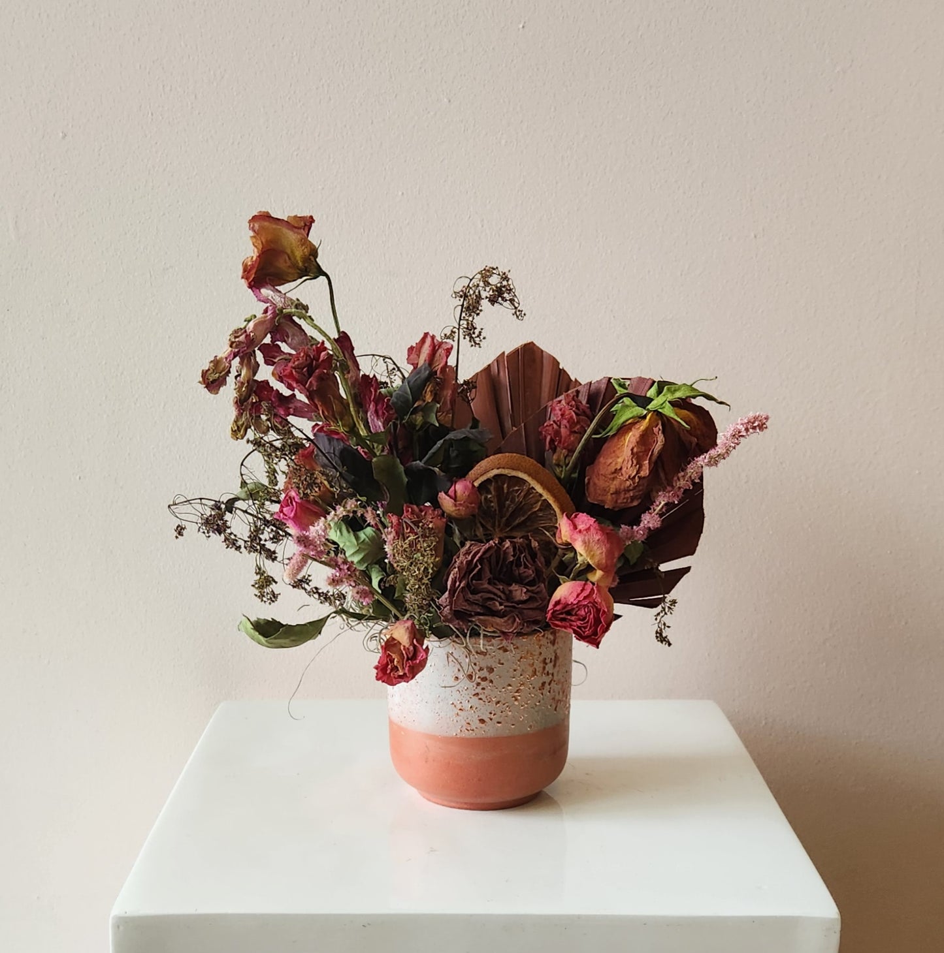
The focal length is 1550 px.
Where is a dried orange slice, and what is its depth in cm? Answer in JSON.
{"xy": [518, 499], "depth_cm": 96.3}
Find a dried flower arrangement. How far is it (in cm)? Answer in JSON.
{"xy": [447, 474], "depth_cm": 98.1}
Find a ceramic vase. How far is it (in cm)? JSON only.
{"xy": [485, 720], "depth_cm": 99.9}
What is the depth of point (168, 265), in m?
1.22
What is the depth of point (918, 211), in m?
1.21
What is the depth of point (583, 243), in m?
1.22
